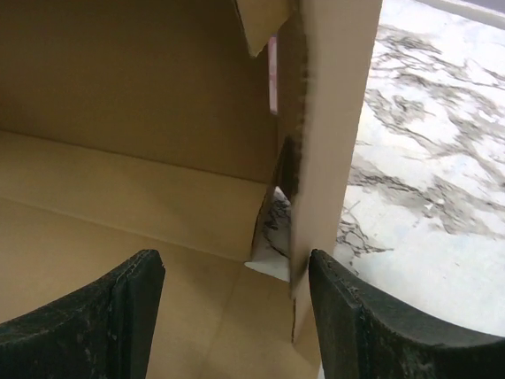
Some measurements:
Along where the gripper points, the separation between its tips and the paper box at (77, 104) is 143 mm.
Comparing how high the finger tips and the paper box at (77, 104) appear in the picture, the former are lower.
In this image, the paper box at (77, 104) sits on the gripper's left.
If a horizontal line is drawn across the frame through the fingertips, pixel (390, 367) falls below it.
